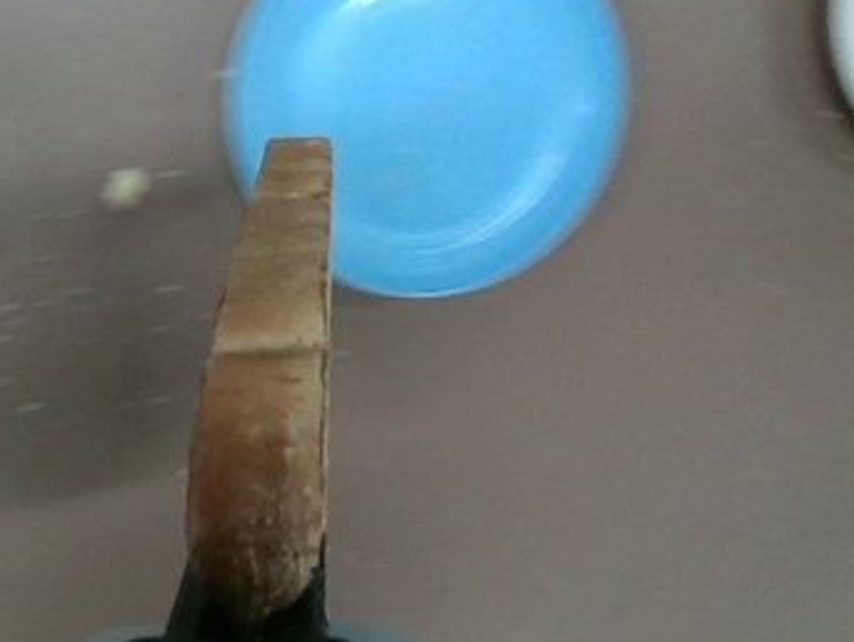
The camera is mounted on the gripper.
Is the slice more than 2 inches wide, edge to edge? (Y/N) N
